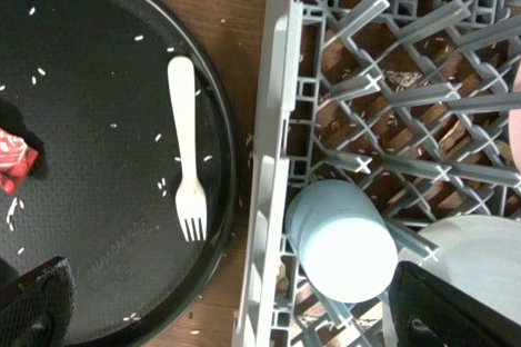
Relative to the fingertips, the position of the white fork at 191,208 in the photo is higher.
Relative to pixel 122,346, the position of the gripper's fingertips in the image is higher.
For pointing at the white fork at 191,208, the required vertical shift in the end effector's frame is down.
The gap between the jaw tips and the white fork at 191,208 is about 8.8 inches.
